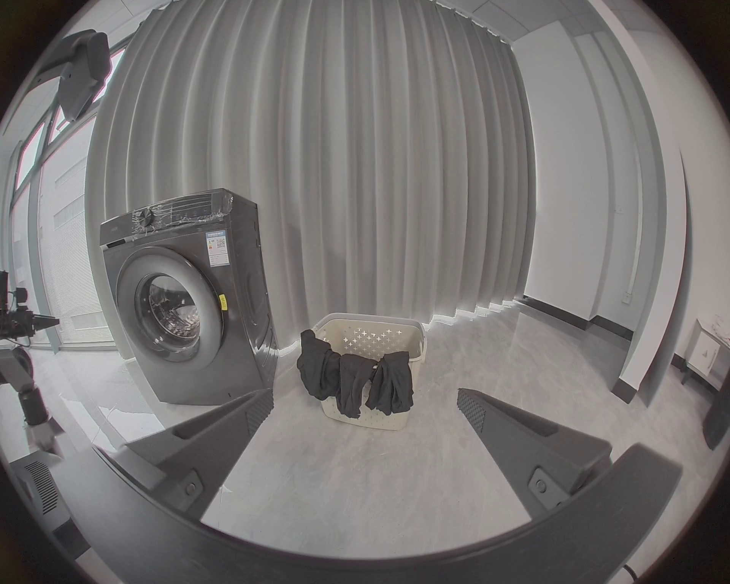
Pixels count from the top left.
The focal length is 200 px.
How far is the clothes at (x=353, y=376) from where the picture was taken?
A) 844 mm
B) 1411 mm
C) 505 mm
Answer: C
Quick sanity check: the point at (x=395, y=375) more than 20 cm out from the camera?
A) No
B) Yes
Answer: B
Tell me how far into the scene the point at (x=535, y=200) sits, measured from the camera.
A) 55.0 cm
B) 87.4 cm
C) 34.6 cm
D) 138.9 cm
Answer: D
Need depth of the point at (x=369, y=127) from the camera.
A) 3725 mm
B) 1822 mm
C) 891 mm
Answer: C
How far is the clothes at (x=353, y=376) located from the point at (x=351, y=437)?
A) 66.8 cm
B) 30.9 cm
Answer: B
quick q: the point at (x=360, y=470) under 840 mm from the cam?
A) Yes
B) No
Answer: A
